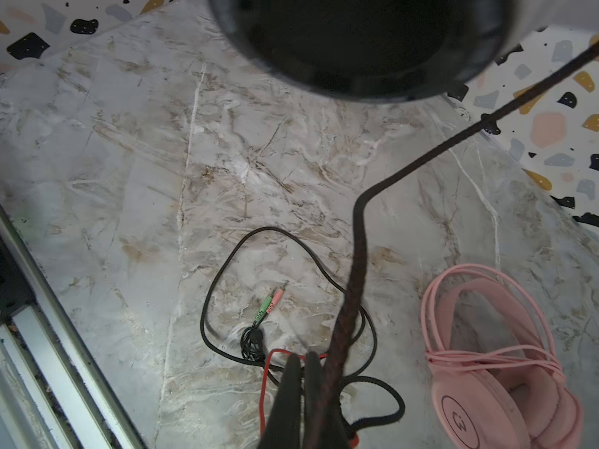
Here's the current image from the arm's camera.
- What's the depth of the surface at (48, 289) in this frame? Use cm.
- roughly 33.9 cm
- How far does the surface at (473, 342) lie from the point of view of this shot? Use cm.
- roughly 37.3 cm
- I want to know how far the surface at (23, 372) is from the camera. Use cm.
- roughly 30.5 cm
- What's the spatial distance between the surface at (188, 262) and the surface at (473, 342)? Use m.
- roughly 0.432 m
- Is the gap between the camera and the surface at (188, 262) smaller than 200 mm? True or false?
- false
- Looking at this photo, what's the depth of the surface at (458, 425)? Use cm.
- roughly 29.5 cm
